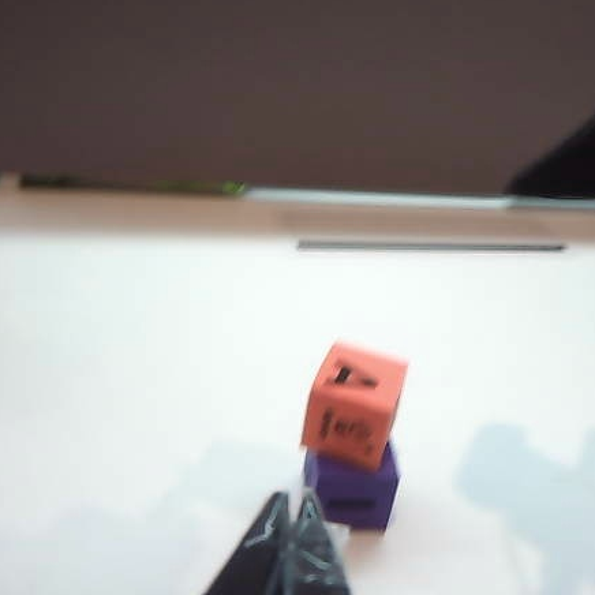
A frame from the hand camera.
The distance between the lens and the orange block near (x=359, y=382) is 0.368 m.
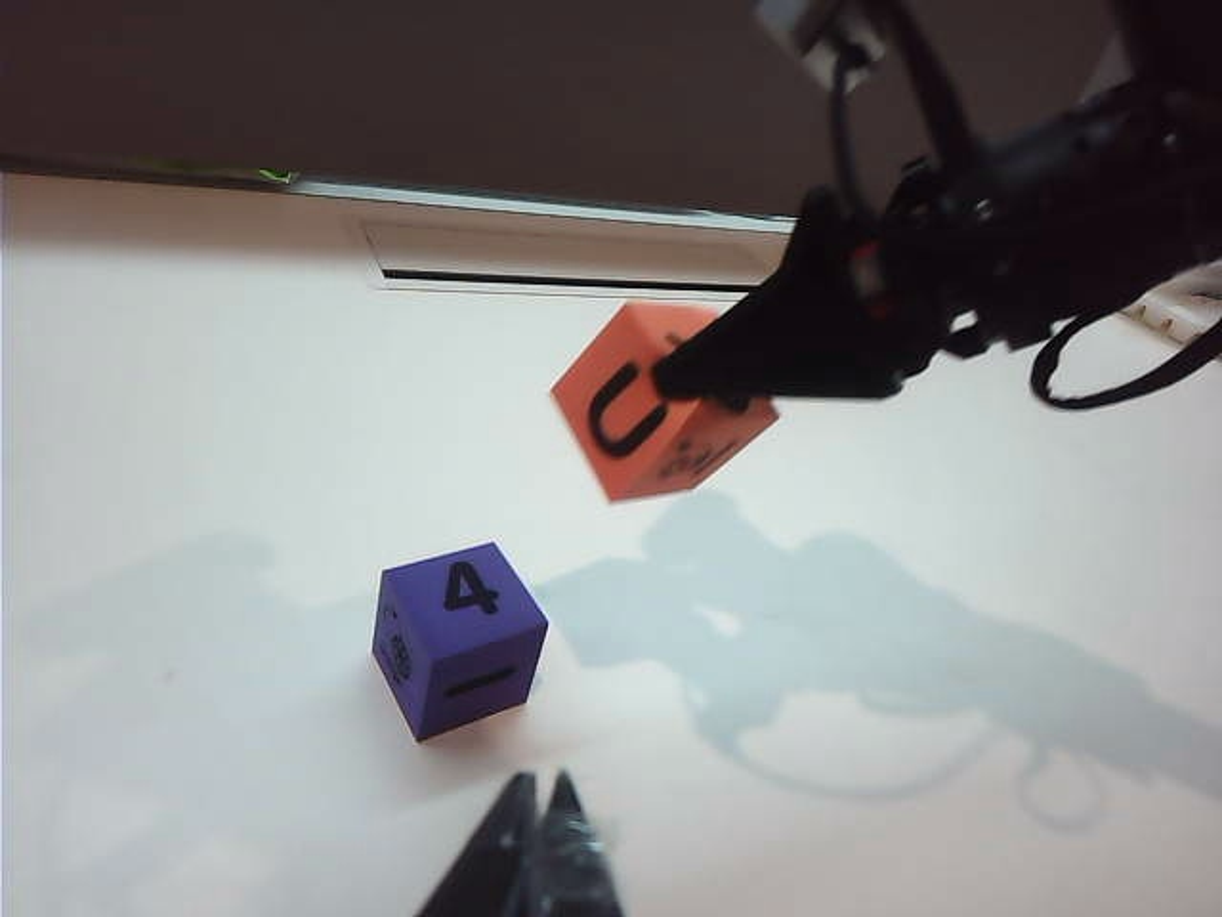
The distance between the lens and the orange block near (x=646, y=444) is 0.301 m.
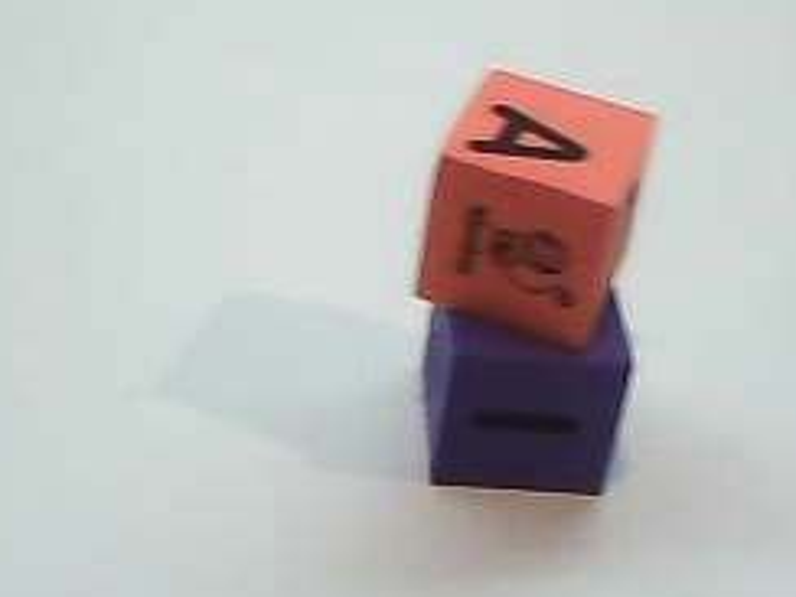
The distance between the lens and the purple block near (x=526, y=406) is 0.408 m.
